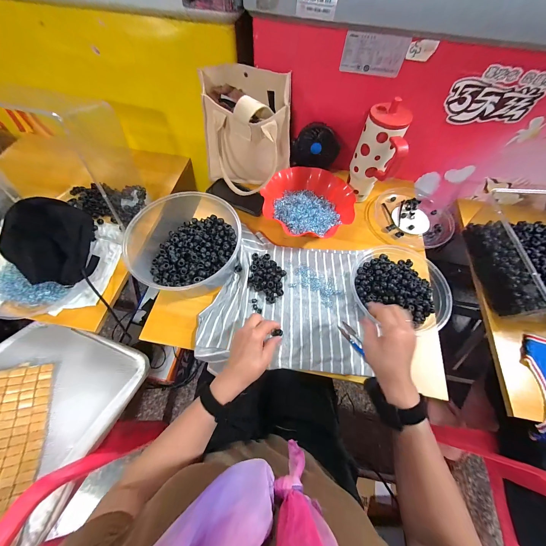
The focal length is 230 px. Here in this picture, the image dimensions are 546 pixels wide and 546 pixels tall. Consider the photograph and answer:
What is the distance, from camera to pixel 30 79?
2.799ft

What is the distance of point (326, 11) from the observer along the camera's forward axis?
0.433 meters

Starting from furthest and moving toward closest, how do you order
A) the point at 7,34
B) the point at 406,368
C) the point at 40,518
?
1. the point at 7,34
2. the point at 40,518
3. the point at 406,368

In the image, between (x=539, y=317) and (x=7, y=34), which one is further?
(x=7, y=34)

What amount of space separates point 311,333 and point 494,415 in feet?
1.985

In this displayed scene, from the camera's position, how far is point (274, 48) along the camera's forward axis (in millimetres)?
503

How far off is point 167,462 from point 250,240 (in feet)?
1.396

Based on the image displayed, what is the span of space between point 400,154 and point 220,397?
565 mm

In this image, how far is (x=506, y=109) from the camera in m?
0.517

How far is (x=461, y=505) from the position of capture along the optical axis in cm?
28.8

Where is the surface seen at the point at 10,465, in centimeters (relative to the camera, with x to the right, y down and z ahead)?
(-56.7, 41.7, 50.0)

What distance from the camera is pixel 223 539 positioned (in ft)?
0.610

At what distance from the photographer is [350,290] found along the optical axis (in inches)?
20.21

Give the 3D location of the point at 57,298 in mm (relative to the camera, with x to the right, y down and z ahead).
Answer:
(-483, 57, 518)

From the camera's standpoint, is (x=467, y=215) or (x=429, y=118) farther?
(x=467, y=215)

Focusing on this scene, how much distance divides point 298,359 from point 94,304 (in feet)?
1.542

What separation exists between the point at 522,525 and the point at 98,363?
3.353 feet

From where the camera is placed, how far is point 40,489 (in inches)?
15.26

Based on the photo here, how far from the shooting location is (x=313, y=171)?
2.029 ft

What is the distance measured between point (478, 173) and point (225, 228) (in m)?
0.721

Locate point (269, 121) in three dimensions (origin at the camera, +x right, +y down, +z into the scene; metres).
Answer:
(-0.008, -0.304, 0.464)

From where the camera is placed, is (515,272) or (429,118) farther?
(429,118)

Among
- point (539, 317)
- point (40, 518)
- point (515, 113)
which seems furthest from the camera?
point (539, 317)
